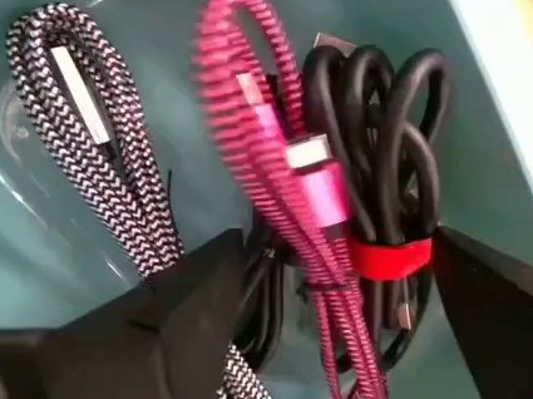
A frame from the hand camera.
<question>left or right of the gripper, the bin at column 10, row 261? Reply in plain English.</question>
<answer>To bring the tool in line with the bin at column 10, row 261, nudge it left.</answer>
